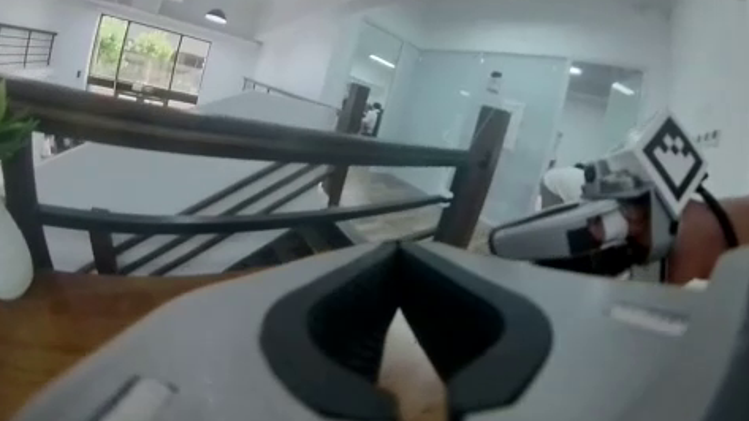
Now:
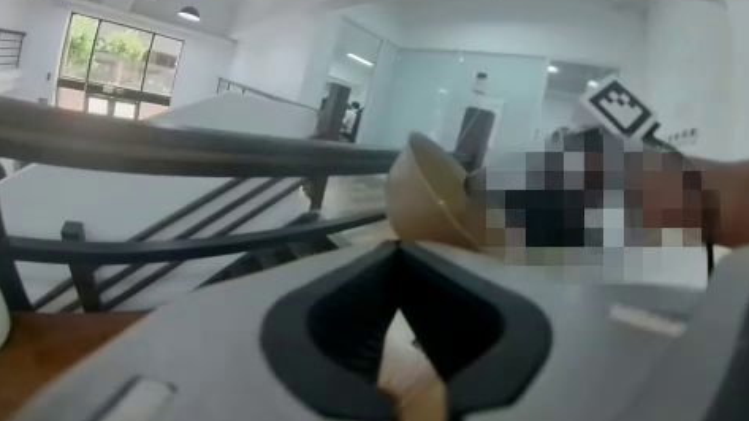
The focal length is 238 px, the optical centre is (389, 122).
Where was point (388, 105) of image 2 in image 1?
[409, 106]
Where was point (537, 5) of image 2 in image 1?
[559, 5]
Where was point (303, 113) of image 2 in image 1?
[324, 112]
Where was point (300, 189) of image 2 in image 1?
[319, 185]
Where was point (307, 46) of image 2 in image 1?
[330, 47]
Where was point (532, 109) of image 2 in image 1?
[554, 112]
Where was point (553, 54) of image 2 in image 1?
[575, 55]
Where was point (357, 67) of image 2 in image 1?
[378, 68]
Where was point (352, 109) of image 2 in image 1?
[373, 110]
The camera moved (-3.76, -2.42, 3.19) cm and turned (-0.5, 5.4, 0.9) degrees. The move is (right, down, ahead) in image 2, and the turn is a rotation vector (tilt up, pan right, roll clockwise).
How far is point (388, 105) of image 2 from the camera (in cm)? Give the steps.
Match in image 1: (409, 106)
Lens distortion: small
Without the rotation = (409, 106) rotated by (0.5, -5.4, -0.9) degrees = (386, 104)
Shift in x = 386 - 388 = -2 px, too small to triangulate
Depth ≈ 446.6 cm
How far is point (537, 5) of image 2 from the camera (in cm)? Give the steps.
Match in image 1: (559, 5)
Lens distortion: too large to triangulate
Depth ≈ 289.2 cm
